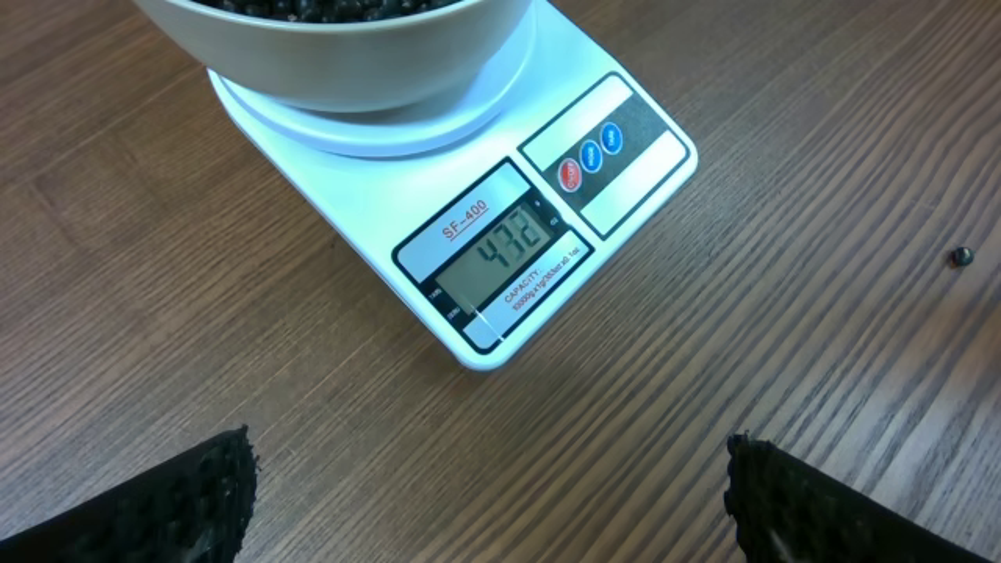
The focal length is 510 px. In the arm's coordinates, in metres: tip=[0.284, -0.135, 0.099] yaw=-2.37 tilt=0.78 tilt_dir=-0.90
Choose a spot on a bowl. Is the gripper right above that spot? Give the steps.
Bowl: pixel (369, 64)
Spot straight below the gripper: (471, 455)
Gap right in the image: about -0.038 m
Gap up in the image: about 0.108 m
Image right, in the arm's axes = (cos(yaw), sin(yaw)) = (cos(-2.37), sin(-2.37)) = (-0.717, -0.697)
Image up, in the arm's axes = (-sin(yaw), cos(yaw)) = (0.697, -0.717)
Move = gap right * image right + gap up * image up = -0.038 * (-0.717, -0.697) + 0.108 * (0.697, -0.717) = (0.103, -0.051) m
New position = tip + move = (0.284, -0.135) + (0.103, -0.051) = (0.387, -0.186) m
Length of the move = sqrt(0.103^2 + (-0.051)^2) = 0.115 m
Lined up (within 0.02 m)? 0.115 >= 0.02, so no
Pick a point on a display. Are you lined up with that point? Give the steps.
Display: pixel (512, 241)
Spot straight below the gripper: (471, 455)
Gap right in the image: about 0.013 m
Gap up in the image: about 0.085 m
Image right, in the arm's axes = (cos(yaw), sin(yaw)) = (cos(-2.37), sin(-2.37)) = (-0.717, -0.697)
Image up, in the arm's axes = (-sin(yaw), cos(yaw)) = (0.697, -0.717)
Move = gap right * image right + gap up * image up = 0.013 * (-0.717, -0.697) + 0.085 * (0.697, -0.717) = (0.050, -0.070) m
New position = tip + move = (0.284, -0.135) + (0.050, -0.070) = (0.334, -0.205) m
Length of the move = sqrt(0.050^2 + (-0.070)^2) = 0.086 m
Lined up (within 0.02 m)? 0.086 >= 0.02, so no
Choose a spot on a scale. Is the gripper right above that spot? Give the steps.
Scale: pixel (488, 186)
Spot straight below the gripper: (471, 455)
Gap right in the image: about 0.003 m
Gap up in the image: about 0.108 m
Image right, in the arm's axes = (cos(yaw), sin(yaw)) = (cos(-2.37), sin(-2.37)) = (-0.717, -0.697)
Image up, in the arm's axes = (-sin(yaw), cos(yaw)) = (0.697, -0.717)
Move = gap right * image right + gap up * image up = 0.003 * (-0.717, -0.697) + 0.108 * (0.697, -0.717) = (0.073, -0.080) m
New position = tip + move = (0.284, -0.135) + (0.073, -0.080) = (0.357, -0.215) m
Length of the move = sqrt(0.073^2 + (-0.080)^2) = 0.108 m
Lined up (within 0.02 m)? 0.108 >= 0.02, so no
